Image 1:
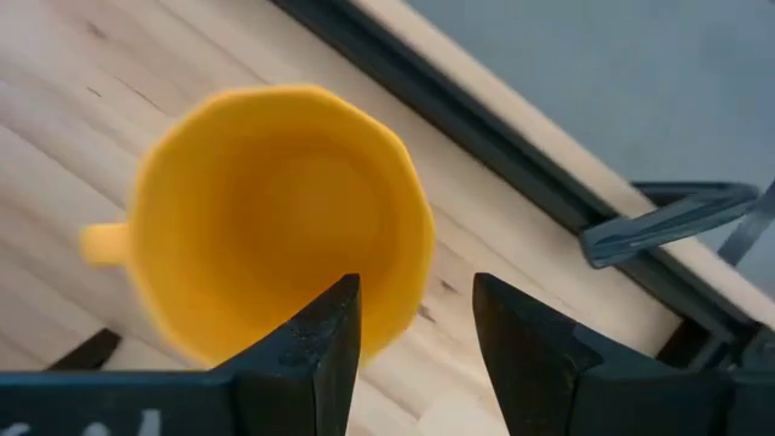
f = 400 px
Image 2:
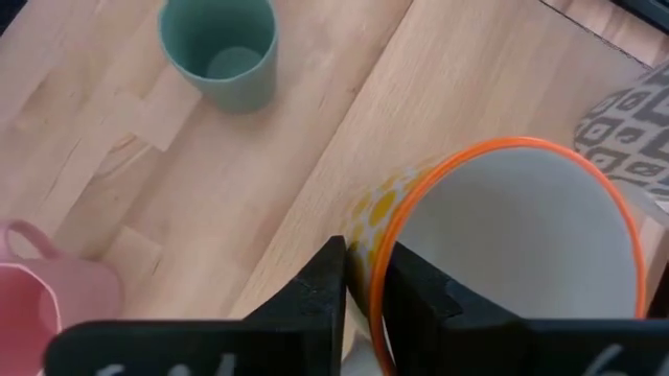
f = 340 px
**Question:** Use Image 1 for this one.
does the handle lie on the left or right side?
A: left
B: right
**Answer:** A

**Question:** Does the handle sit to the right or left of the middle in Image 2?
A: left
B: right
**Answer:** A

